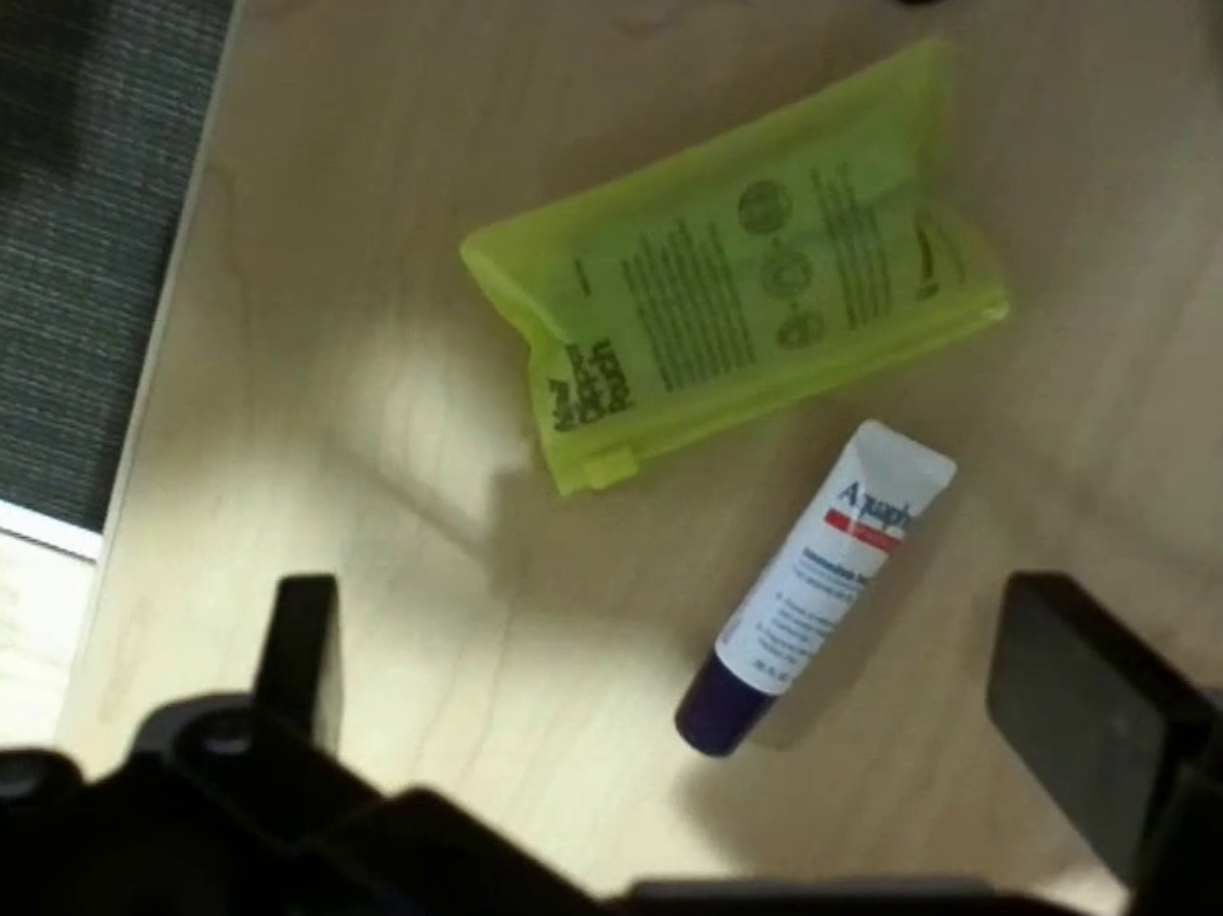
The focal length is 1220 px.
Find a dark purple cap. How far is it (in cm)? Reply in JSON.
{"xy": [725, 709], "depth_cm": 27.4}
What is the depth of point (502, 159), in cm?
24.5
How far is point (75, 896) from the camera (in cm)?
10.3
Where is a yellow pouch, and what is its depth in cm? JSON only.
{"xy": [731, 269], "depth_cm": 23.2}
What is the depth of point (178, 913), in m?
0.115
